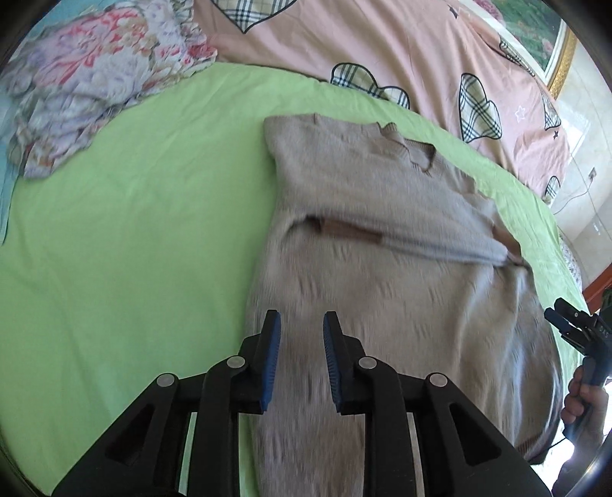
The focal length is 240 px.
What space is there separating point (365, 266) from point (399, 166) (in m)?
0.171

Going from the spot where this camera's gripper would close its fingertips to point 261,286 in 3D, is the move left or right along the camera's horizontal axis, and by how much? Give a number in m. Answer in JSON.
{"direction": "left", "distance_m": 0.026}

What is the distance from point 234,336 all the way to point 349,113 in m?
0.394

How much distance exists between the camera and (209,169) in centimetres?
21.3

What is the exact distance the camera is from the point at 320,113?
0.322 m

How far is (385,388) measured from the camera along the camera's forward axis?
6.2cm

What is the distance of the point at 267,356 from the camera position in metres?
0.082

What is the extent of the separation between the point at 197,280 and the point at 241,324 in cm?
4.3

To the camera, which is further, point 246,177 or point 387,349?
point 246,177

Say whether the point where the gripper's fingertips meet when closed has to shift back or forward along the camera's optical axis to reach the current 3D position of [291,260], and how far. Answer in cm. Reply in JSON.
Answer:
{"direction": "forward", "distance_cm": 3.8}

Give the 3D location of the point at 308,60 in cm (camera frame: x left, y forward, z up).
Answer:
(-1.4, 36.1, 40.1)

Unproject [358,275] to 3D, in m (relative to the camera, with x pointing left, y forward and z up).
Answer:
(-0.045, 0.183, -0.014)

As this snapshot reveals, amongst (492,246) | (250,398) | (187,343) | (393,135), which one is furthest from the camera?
(393,135)

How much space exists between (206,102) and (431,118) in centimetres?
49.7

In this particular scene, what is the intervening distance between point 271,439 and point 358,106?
1.645 ft

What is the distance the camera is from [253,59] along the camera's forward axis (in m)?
0.350

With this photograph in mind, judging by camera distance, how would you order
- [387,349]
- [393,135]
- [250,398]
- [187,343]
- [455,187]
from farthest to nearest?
[455,187], [393,135], [387,349], [187,343], [250,398]

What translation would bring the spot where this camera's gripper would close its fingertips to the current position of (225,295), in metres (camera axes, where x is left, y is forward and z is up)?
(0.051, 0.020, 0.009)

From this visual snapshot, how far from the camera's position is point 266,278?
0.154 metres

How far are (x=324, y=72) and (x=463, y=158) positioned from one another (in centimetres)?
37.5

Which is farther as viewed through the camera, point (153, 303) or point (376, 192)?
point (376, 192)

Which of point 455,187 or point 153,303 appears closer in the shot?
point 153,303

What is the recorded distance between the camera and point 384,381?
0.214 ft

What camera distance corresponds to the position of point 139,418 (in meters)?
0.046

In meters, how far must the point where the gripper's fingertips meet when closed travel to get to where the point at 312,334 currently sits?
0.022

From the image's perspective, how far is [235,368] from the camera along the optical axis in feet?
0.237

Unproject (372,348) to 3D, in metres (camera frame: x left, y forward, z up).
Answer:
(-0.049, 0.150, -0.064)
